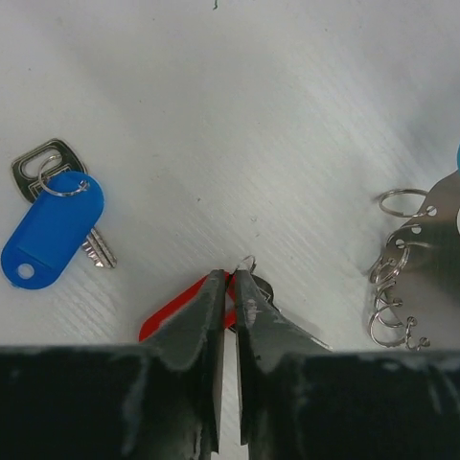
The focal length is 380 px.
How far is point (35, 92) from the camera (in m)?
0.14
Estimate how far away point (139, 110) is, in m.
0.14
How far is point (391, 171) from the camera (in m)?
0.17
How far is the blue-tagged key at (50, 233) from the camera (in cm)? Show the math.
True span: about 4.9 cm
Edges: (15, 285), (89, 176)
Apparent span = sqrt((89 - 15)^2 + (285 - 176)^2) = 132 px
Distance from the camera = focal length * true span / apparent span = 380 * 4.9 / 132 = 14.1 cm
